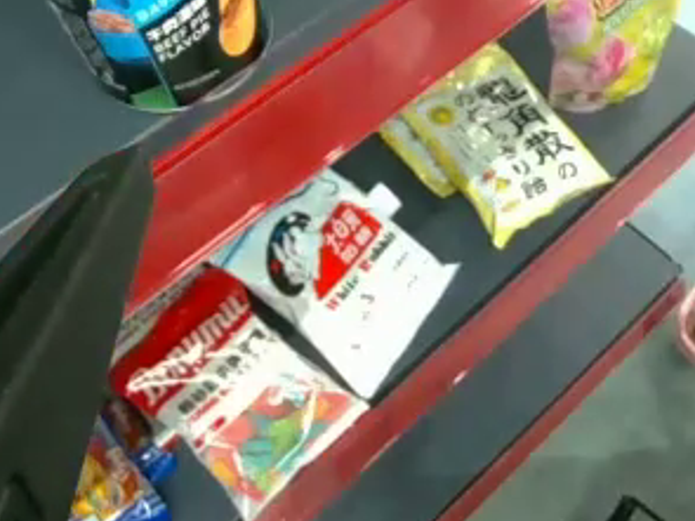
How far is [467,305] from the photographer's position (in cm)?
65.2

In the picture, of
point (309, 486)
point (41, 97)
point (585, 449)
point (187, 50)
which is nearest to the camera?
point (187, 50)

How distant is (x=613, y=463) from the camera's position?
3.404 feet

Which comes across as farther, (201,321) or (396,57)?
(201,321)

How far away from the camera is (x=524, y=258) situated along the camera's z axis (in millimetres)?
667

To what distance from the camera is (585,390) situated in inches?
40.00

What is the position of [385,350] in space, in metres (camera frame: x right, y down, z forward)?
(0.032, 0.073, 0.632)

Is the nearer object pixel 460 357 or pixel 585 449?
pixel 460 357

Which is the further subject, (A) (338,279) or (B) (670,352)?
(B) (670,352)

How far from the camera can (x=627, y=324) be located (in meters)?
1.01

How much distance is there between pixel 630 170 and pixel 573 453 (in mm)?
493

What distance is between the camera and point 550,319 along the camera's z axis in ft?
3.35

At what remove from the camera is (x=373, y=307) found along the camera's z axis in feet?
2.08

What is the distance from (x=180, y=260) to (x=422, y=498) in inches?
29.76

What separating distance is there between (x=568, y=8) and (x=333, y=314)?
1.051ft

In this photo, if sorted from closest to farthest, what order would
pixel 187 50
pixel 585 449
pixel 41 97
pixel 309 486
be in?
1. pixel 187 50
2. pixel 41 97
3. pixel 309 486
4. pixel 585 449

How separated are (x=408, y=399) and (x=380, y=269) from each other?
0.11 meters

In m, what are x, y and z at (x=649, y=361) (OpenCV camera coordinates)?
(0.428, 0.145, 1.080)

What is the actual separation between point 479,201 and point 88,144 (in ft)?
1.52

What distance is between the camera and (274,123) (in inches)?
10.58

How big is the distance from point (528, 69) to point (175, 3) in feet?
1.90

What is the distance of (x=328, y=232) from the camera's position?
0.65 metres

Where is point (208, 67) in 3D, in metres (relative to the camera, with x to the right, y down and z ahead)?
(-0.044, -0.062, 0.248)
